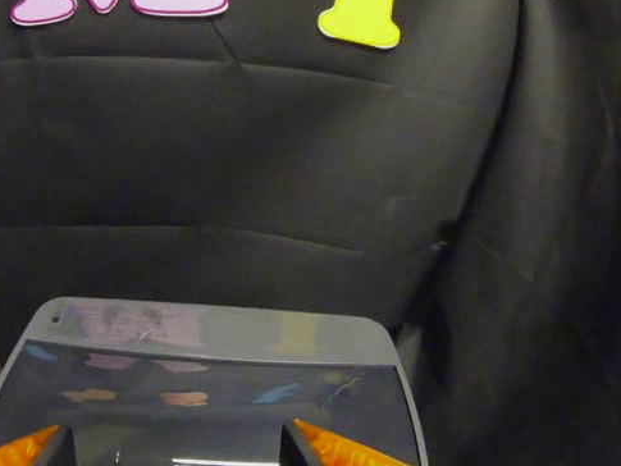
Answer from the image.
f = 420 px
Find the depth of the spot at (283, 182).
749 mm, roughly.

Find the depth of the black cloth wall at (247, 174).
725 mm, roughly.

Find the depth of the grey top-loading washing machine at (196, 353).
343 mm, roughly.

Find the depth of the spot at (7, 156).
578 mm, roughly.

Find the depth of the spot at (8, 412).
245 mm, roughly.

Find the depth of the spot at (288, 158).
727 mm, roughly.

